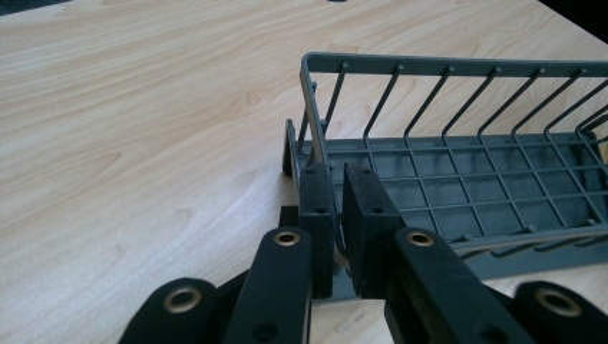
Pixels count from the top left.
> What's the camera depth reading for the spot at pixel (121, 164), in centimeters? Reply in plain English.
Relative to the camera, the spot at pixel (121, 164) sits at a depth of 21.0 centimetres.
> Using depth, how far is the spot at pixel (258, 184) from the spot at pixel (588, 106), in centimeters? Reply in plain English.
The segment joining the spot at pixel (258, 184) and the spot at pixel (588, 106) has a length of 34.6 centimetres.
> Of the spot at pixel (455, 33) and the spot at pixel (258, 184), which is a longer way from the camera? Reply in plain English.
Checking the spot at pixel (455, 33) against the spot at pixel (258, 184), the farther from the camera turns out to be the spot at pixel (455, 33).
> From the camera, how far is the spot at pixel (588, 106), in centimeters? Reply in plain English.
The camera is separated from the spot at pixel (588, 106) by 31.6 centimetres.
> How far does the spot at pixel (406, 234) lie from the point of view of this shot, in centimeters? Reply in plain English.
Relative to the camera, the spot at pixel (406, 234) sits at a depth of 7.2 centimetres.
